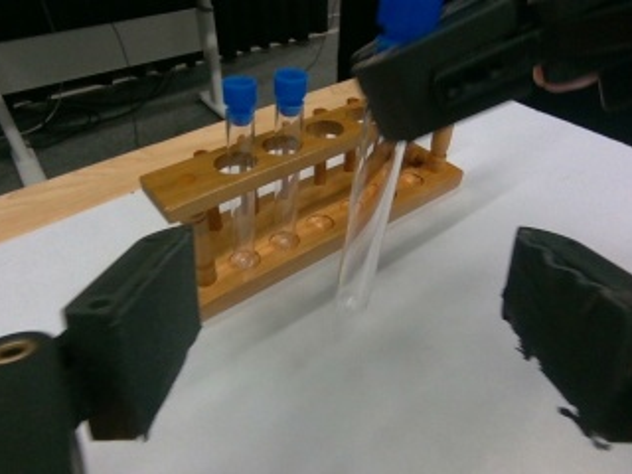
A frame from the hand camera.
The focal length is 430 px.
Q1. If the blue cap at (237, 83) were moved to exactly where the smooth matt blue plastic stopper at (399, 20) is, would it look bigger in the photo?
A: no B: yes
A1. B

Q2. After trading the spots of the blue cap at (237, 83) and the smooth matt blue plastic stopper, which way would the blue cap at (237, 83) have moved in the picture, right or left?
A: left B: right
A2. B

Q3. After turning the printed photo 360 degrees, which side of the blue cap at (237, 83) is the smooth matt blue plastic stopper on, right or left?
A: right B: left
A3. A

